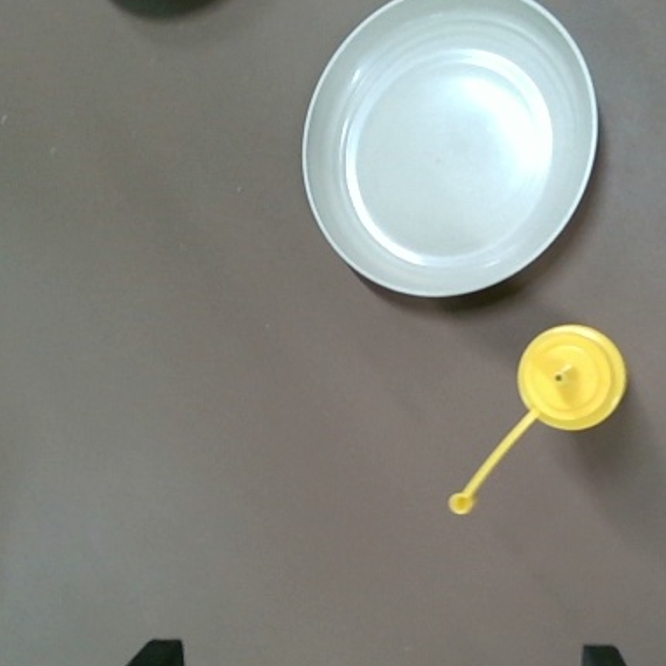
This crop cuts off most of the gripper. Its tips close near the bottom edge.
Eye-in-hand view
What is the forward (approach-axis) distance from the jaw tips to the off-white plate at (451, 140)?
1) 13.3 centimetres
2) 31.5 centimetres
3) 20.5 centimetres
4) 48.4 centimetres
2)
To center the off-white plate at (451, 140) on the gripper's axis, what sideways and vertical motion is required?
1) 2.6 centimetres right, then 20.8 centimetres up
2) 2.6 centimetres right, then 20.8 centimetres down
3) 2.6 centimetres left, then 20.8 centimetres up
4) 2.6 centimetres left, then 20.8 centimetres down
1)
